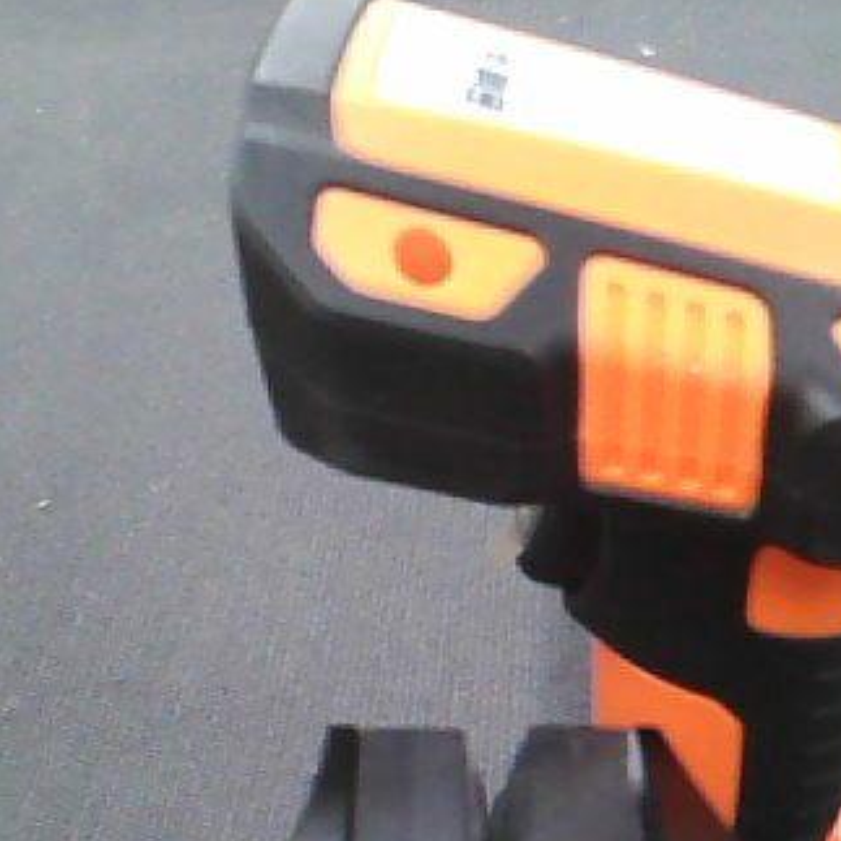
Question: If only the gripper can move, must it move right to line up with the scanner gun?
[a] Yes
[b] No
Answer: [a] Yes

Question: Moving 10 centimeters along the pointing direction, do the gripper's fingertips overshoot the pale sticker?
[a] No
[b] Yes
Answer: [b] Yes

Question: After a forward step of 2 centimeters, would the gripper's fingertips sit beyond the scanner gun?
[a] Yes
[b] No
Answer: [b] No

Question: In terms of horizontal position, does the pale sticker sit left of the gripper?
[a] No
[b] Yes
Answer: [a] No

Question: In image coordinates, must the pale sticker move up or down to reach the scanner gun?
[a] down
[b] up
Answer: [a] down

